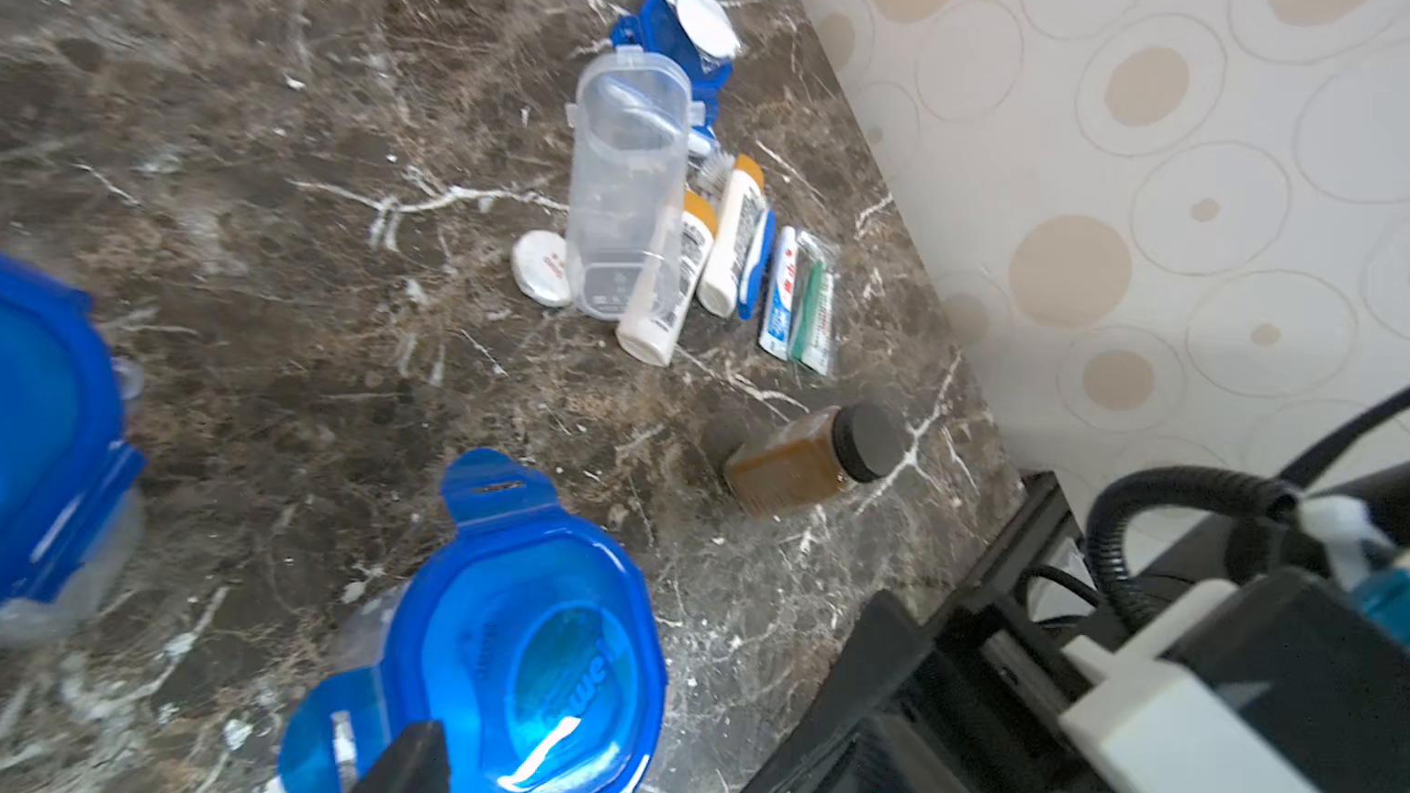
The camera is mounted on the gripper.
Actual length of the brown jar, please. [centimeters] A rough figure will do. Spell it out.

eleven centimetres

Of the two, the brown jar and the toothpaste tube at (783, 267), which one is farther back?

the toothpaste tube

What is the direct line distance between the toothpaste tube at (783, 267) and the brown jar at (838, 447)? [centimeters] A rough figure will do. Spell it out.

nineteen centimetres

